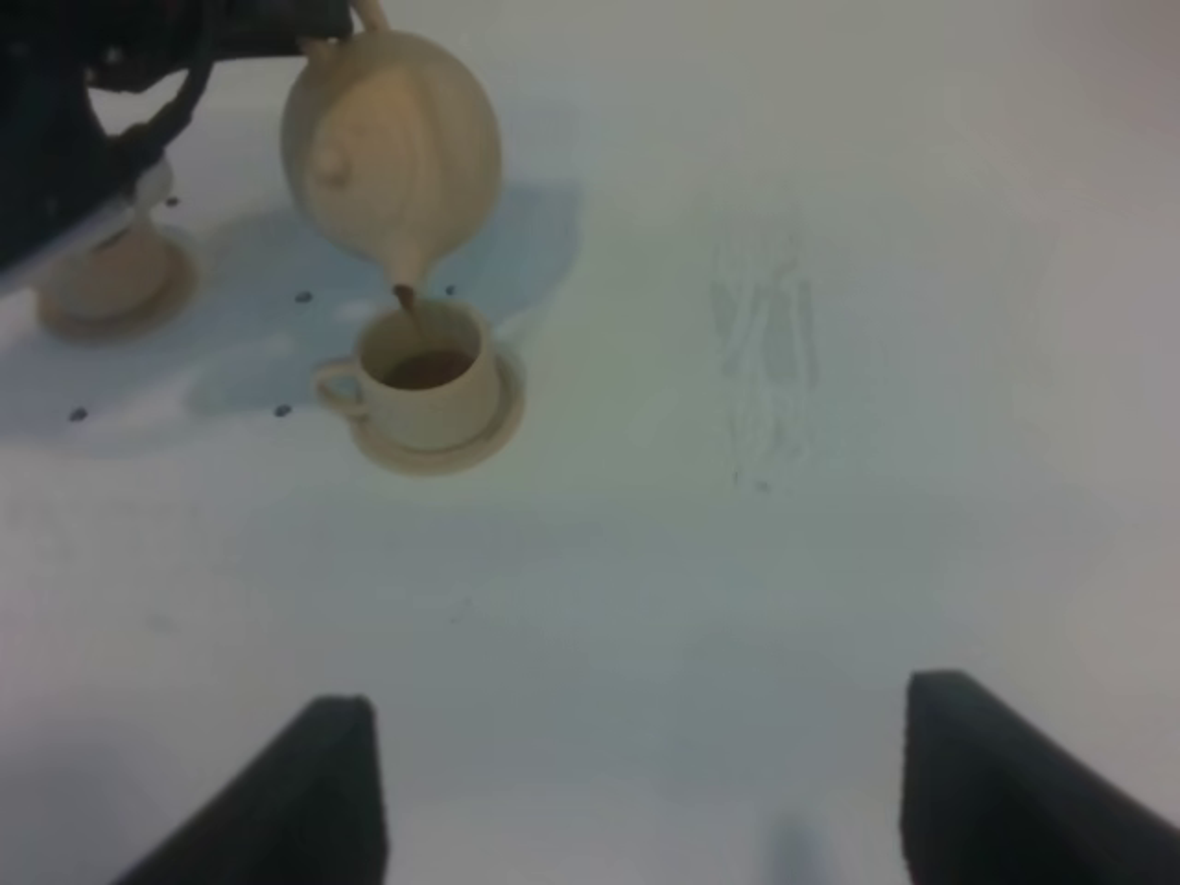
**Question:** Need the closer of the teapot and the cup at 439,419 to the camera. Reply in plain English.
**Answer:** The teapot and the cup at 439,419 differ in depth, and the closer of them is the teapot.

**Question:** How far does the teapot at 391,129 sit from the cup at 439,419? Reply in plain English.
**Answer:** The real-world distance between the cup at 439,419 and the teapot at 391,129 is approximately 0.113 m.

**Question:** Tell me if the cup at 439,419 would slide into a 0.05 m opening without touching the sides. Reply YES or NO.
**Answer:** NO

